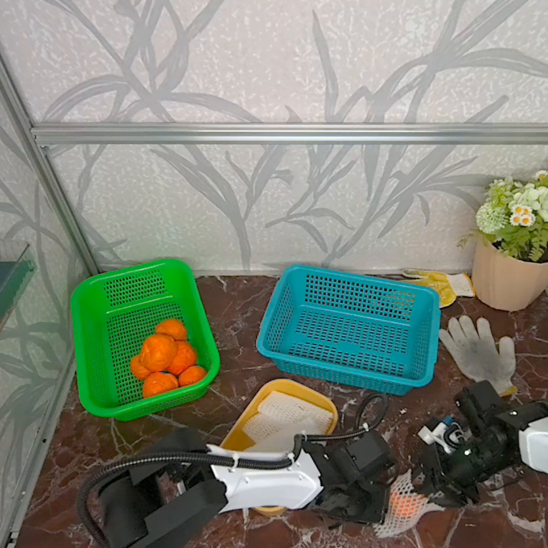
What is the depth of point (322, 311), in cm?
114.8
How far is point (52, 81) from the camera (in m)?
0.897
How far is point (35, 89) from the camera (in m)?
0.900
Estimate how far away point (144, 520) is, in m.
0.459
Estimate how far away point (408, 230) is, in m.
1.178
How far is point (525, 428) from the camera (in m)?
0.623
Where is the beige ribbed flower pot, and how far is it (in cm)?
(503, 280), 107.5 cm
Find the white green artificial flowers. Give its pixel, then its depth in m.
(527, 219), 0.883 m
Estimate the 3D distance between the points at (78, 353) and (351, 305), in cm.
59.5
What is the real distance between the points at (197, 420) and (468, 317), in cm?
65.7
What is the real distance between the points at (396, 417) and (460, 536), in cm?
24.1
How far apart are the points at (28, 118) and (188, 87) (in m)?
0.316
